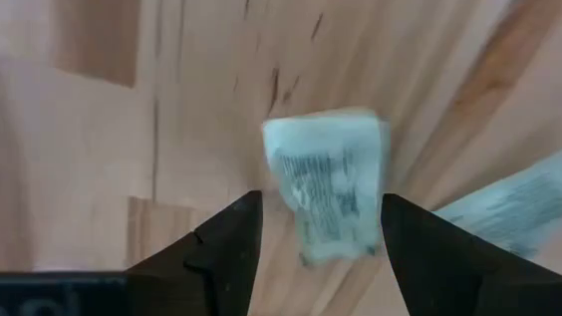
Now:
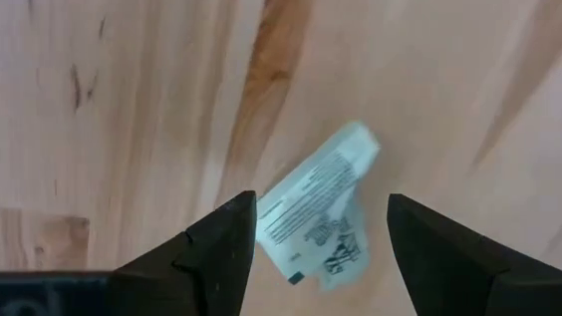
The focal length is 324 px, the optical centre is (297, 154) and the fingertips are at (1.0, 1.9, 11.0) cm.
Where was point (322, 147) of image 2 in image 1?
[530, 169]
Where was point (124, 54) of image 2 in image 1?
[334, 55]
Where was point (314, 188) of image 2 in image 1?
[507, 211]
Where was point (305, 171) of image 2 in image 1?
[498, 191]
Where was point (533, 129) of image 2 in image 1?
out of view
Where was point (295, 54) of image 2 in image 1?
[527, 60]
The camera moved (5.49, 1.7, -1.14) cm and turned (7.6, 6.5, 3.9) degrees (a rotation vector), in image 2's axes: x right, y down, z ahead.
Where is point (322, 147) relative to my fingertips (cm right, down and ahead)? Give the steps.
In image 1: (530, 169)
Lens distortion: small
With the camera's turn undone = (530, 169) rotated by (-7.6, -6.5, -3.9) degrees = (482, 196)
Parallax in x = 482 − 322 = 160 px
Pixels from centre = 482 − 297 = 185 px
Depth = (focal length × move right − pixels from centre × move ahead) / parallax = (324 × 5.49 − 185 × (-1.14)) / 160 = (1778.76 − (-210.9)) / 160 = 1989.66 / 160 = 12.4 cm
Right of the camera = (x − centre x) × depth / focal length = (322 − 297) × 12.4 / 324 = 1.0 cm
Down from the camera = (y − centre y) × depth / focal length = (147 − 154) × 12.4 / 324 = -0.3 cm
From the fingertips = (right, down, depth) − fingertips = (1.0, -0.3, 12.4) − (1.0, 1.9, 11.0) = (0.0, -2.2, 1.4) cm
Would closing now pinch that exact spot? no
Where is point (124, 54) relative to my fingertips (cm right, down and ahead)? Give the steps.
In image 1: (334, 55)
Lens distortion: small
With the camera's turn undone = (334, 55) rotated by (-7.6, -6.5, -3.9) degrees = (291, 100)
Parallax in x = 291 − 124 = 167 px
Pixels from centre = 291 − 297 = -6 px
Depth = (focal length × move right − pixels from centre × move ahead) / parallax = (324 × 5.49 − (-6) × (-1.14)) / 167 = (1778.76 − 6.84) / 167 = 1771.92 / 167 = 10.6 cm
Right of the camera = (x − centre x) × depth / focal length = (124 − 297) × 10.6 / 324 = -5.7 cm
Down from the camera = (y − centre y) × depth / focal length = (54 − 154) × 10.6 / 324 = -3.3 cm
From the fingertips = (right, down, depth) − fingertips = (-5.7, -3.3, 10.6) − (1.0, 1.9, 11.0) = (-6.7, -5.2, -0.4) cm
Would closing now pinch that exact spot? no
